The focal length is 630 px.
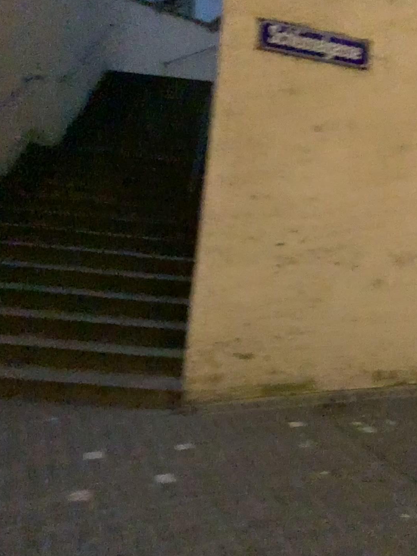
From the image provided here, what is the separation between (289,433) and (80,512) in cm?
159

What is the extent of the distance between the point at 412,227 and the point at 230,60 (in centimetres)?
187

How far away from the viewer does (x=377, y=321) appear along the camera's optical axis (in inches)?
189

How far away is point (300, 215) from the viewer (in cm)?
467

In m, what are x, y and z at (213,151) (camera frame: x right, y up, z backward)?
(0.03, 0.91, -4.51)

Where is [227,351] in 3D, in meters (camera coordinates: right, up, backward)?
(0.14, -0.54, -4.58)

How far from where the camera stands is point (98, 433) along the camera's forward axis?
12.7 ft

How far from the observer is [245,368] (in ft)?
15.1

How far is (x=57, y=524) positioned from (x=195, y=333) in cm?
197

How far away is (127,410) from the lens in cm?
439

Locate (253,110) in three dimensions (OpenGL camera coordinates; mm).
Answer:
(331, 1212, -4552)

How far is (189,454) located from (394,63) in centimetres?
323

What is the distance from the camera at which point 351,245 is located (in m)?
4.74

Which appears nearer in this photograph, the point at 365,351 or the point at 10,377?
the point at 10,377

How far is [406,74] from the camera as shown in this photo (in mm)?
4730

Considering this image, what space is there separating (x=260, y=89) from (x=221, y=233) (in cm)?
108

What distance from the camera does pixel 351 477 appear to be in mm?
3388

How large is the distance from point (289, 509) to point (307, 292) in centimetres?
200

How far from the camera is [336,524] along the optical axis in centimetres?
289
